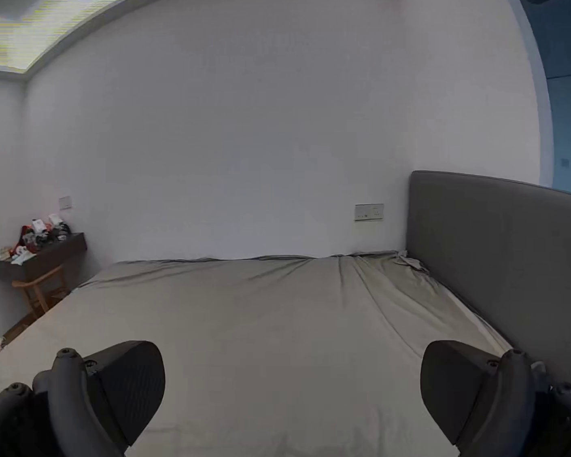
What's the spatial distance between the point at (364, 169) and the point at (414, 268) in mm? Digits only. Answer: 605
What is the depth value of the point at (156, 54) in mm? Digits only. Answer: 1011
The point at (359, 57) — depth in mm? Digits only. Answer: 1033
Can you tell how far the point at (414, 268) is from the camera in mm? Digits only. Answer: 1072
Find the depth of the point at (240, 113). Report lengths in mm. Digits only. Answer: 1135
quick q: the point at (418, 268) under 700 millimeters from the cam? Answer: no
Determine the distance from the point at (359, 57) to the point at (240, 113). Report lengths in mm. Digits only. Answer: 757
